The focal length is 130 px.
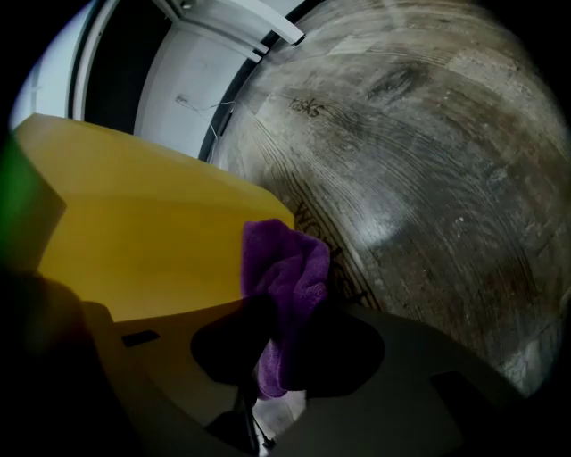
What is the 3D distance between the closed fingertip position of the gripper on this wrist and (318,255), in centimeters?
4.5

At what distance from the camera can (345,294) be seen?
103mm

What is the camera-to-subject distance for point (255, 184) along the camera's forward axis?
0.799 ft

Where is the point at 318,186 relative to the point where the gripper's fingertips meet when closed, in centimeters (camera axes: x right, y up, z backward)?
(3.8, 10.0, -3.0)

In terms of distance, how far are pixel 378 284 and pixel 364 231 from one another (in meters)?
0.042

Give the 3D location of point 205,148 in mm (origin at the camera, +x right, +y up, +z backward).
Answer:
(-763, 748, -1003)

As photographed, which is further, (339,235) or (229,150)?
(229,150)

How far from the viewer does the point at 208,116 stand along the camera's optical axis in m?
0.800

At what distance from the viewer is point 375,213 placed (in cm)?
9.4

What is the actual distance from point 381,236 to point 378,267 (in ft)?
0.074

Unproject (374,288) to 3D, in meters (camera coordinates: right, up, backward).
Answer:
(0.064, -0.044, -0.087)

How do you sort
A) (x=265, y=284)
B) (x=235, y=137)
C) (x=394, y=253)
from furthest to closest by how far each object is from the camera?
(x=235, y=137) > (x=265, y=284) > (x=394, y=253)

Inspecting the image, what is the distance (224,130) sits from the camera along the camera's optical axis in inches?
27.14

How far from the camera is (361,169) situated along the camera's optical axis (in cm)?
10.3

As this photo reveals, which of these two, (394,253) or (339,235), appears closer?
(394,253)

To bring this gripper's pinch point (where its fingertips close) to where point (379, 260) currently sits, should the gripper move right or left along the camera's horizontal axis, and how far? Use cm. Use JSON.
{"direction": "right", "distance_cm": 7.3}

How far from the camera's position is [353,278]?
0.330 ft

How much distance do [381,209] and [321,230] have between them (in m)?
0.057

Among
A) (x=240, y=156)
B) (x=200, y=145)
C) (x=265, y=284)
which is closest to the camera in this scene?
(x=265, y=284)

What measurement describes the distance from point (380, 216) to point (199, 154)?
147.5 cm

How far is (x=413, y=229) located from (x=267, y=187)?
0.197 m

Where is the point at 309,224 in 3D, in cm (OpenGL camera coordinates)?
(2.1, 0.7, -14.1)

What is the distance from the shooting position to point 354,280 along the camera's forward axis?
0.100m

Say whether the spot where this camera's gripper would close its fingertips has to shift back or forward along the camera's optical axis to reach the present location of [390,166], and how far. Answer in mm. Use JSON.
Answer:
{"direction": "back", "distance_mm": 21}

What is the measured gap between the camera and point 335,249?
116 millimetres

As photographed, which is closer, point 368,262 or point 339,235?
point 368,262

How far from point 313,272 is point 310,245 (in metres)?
0.025
